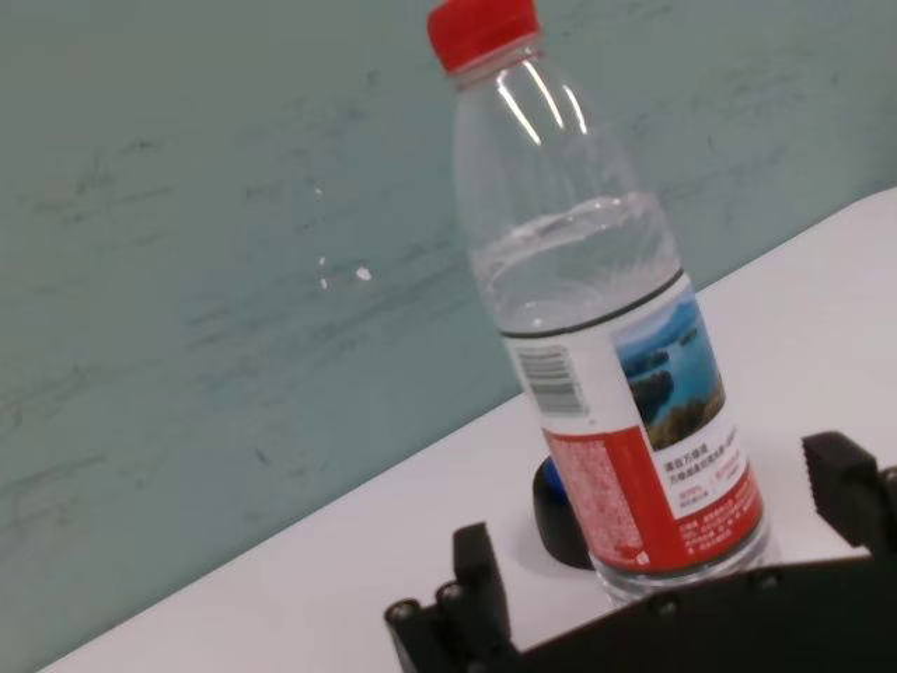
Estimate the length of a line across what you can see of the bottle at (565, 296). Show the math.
Actual size ~ 6.1 cm
Edge pixels: (495, 323), (677, 253)
Apparent size = sqrt((677 - 495)**2 + (323 - 253)**2) = 195 px
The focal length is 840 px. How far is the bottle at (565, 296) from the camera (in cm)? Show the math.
Distance = focal length * actual size / apparent size = 840 * 6.1 / 195 = 26.3 cm
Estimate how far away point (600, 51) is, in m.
0.601
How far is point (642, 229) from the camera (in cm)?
25.4
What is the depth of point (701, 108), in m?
0.645
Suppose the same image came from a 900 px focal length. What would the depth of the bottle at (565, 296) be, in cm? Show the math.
Distance = focal length * actual size / apparent size = 900 * 6.1 / 195 = 28.2 cm
